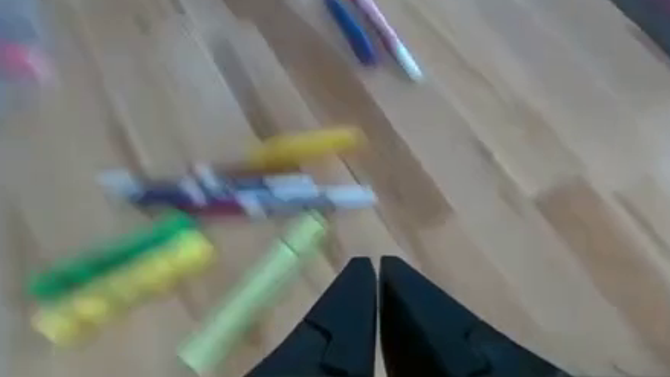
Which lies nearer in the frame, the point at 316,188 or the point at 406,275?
the point at 406,275

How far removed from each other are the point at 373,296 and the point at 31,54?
449 mm

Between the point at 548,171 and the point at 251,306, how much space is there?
210mm

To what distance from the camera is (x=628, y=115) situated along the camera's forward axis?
1.069 ft

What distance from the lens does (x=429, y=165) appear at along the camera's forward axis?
1.102 feet

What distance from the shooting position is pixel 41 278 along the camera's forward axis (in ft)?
1.108

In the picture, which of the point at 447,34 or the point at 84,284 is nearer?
the point at 84,284

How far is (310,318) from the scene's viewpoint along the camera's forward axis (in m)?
0.075

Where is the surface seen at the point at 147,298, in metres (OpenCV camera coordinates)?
(-0.128, 0.075, 0.334)

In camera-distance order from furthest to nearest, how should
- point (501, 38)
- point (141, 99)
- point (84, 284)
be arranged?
1. point (141, 99)
2. point (501, 38)
3. point (84, 284)

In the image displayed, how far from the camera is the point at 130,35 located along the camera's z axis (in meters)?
0.431

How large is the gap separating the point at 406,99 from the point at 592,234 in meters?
0.152

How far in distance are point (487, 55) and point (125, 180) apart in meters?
0.285

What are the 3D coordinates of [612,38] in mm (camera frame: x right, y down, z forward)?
(197, -106, 349)

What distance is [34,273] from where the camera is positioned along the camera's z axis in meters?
0.355

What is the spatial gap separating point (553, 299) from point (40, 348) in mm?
335

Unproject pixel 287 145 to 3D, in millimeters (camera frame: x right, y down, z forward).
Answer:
(-34, -30, 353)

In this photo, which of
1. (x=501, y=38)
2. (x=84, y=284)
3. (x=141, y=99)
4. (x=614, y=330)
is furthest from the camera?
(x=141, y=99)

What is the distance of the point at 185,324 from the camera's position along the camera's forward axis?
1.057ft

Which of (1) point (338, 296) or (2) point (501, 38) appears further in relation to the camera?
(2) point (501, 38)

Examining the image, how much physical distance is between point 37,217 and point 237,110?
0.173 metres

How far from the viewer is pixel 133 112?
397mm

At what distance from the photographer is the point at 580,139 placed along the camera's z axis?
0.325 meters
